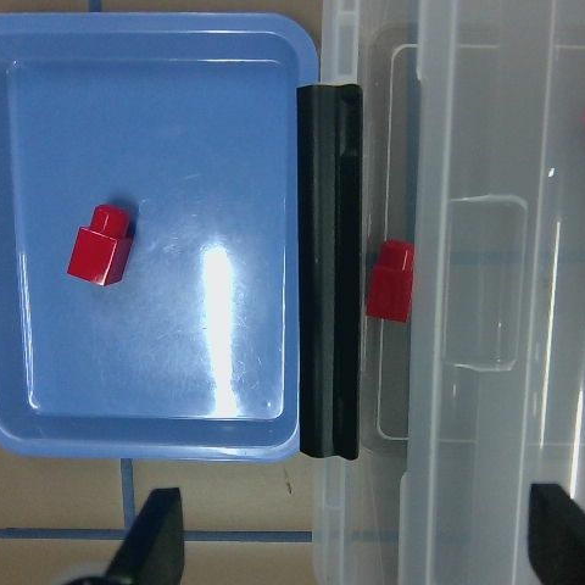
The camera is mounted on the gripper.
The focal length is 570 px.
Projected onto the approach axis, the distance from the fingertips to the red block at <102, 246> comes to 10 inches.
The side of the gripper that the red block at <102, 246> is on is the left.
